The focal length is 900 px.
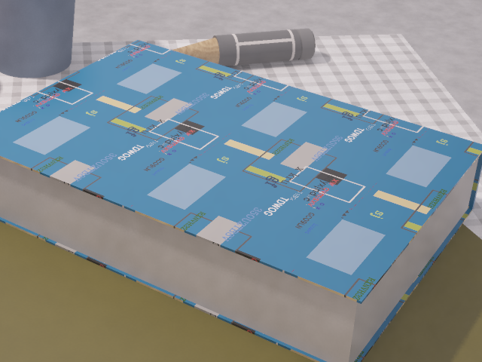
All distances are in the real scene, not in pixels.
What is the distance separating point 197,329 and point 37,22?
0.235 metres

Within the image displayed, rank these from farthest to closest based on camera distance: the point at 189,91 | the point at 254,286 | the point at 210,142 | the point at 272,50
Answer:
the point at 272,50 → the point at 189,91 → the point at 210,142 → the point at 254,286

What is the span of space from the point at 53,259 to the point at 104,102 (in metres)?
0.086

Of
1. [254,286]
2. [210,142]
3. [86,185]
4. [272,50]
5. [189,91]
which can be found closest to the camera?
[254,286]

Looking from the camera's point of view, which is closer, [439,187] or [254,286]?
[254,286]

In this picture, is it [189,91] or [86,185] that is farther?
[189,91]

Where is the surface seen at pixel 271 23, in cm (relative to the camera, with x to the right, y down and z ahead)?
(9.8, -50.9, 290.4)

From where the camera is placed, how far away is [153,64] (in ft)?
1.517

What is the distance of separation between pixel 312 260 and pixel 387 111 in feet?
0.665

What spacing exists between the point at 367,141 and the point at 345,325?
111 millimetres

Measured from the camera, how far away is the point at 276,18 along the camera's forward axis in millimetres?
2939

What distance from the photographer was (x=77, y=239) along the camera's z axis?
0.377 meters

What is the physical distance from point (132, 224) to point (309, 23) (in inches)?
103.61

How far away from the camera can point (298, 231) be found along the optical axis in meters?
0.341

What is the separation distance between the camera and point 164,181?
36.7 cm

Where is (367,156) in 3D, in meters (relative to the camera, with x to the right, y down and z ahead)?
(0.055, -0.011, 0.392)

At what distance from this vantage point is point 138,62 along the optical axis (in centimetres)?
46.3

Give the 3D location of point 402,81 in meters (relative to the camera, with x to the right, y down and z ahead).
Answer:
(0.097, -0.060, 0.542)

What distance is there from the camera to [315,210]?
1.162 feet

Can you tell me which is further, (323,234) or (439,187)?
(439,187)

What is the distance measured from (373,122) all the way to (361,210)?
2.98 inches

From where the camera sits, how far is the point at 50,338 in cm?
33.6

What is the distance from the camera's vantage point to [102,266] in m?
0.374
